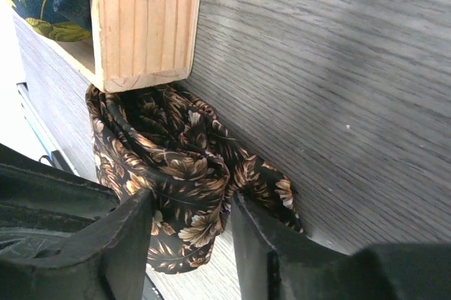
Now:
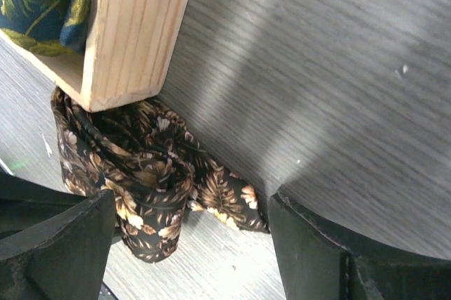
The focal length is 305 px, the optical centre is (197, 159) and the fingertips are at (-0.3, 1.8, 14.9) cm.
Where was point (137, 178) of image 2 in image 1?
[162, 173]
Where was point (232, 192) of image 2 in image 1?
[265, 185]
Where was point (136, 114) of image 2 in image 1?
[168, 109]
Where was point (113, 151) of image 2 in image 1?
[139, 142]
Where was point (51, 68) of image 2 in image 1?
[73, 55]
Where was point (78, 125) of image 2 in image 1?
[109, 117]
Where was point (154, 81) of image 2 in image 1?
[179, 62]
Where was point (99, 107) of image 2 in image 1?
[115, 87]
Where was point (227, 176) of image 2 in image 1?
[259, 167]
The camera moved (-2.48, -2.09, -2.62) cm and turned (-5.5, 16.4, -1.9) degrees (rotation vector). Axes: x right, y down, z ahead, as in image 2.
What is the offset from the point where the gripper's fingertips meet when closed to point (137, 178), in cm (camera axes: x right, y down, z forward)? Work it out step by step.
Same point in image 1: (162, 173)
Lens distortion: small
Without the rotation = (162, 173) rotated by (5.5, -16.4, 1.9) degrees = (68, 141)
Disparity in x = 68 - 137 = -69 px
Pixels from centre = 68 - 197 = -129 px
Depth = (focal length * move right - pixels from centre * move ahead) / disparity = (305 * (-2.48) - (-129) * (-2.62)) / (-69) = (-756.4 - 337.98) / (-69) = -1094.38 / (-69) = 15.9 cm
Right of the camera = (x - centre x) * depth / focal length = (137 - 197) * 15.9 / 305 = -3.1 cm
Down from the camera = (y - centre y) * depth / focal length = (178 - 159) * 15.9 / 305 = 1.0 cm
From the fingertips = (right, down, depth) - fingertips = (-3.1, 1.0, 15.9) - (-0.3, 1.8, 14.9) = (-2.8, -0.8, 1.0) cm
Is that point where the fingertips would close? maybe
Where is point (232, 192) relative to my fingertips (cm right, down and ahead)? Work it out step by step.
Same point in image 1: (265, 185)
Lens distortion: small
Without the rotation = (265, 185) rotated by (5.5, -16.4, 1.9) degrees = (176, 156)
Disparity in x = 176 - 232 = -56 px
Pixels from centre = 176 - 197 = -21 px
Depth = (focal length * move right - pixels from centre * move ahead) / disparity = (305 * (-2.48) - (-21) * (-2.62)) / (-56) = (-756.4 - 55.02) / (-56) = -811.42 / (-56) = 14.5 cm
Right of the camera = (x - centre x) * depth / focal length = (232 - 197) * 14.5 / 305 = 1.7 cm
Down from the camera = (y - centre y) * depth / focal length = (192 - 159) * 14.5 / 305 = 1.6 cm
From the fingertips = (right, down, depth) - fingertips = (1.7, 1.6, 14.5) - (-0.3, 1.8, 14.9) = (2.0, -0.2, -0.4) cm
Is that point where the fingertips would close? yes
